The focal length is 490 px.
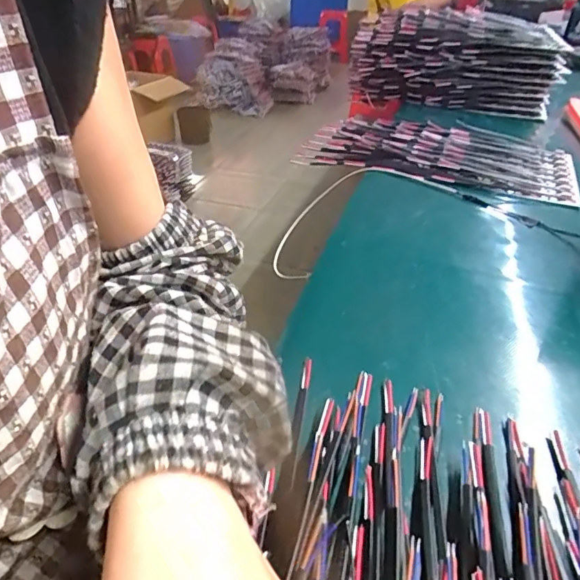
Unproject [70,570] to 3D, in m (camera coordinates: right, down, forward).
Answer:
(-0.111, 0.141, 0.246)

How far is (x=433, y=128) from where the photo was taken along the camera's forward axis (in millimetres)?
751

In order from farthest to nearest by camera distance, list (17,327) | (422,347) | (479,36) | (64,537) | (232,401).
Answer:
(479,36) > (422,347) > (64,537) > (232,401) > (17,327)

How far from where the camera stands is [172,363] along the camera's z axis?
0.186 meters

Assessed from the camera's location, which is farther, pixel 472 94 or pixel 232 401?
pixel 472 94

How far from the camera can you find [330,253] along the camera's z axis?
0.466 metres

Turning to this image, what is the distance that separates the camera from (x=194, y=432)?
177 mm

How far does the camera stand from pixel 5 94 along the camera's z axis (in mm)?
164

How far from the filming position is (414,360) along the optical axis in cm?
36.2

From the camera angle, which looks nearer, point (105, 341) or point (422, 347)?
point (105, 341)

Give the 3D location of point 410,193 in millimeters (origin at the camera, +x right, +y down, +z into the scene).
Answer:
(146, -118, 593)

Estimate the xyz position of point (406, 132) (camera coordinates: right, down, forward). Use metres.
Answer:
(0.178, -0.242, 0.740)

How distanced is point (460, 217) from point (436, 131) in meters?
0.253

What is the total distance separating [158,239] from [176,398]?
12.6 centimetres

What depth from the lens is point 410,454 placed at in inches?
11.58

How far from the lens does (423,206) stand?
0.558m

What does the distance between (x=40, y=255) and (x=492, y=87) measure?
0.914m

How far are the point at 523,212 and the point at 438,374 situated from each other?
0.326 meters

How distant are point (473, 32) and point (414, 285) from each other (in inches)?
25.67

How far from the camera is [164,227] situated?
0.286m

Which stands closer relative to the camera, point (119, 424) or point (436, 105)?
point (119, 424)

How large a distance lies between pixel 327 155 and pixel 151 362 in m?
0.567

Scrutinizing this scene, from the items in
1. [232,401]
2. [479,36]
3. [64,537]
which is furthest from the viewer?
[479,36]
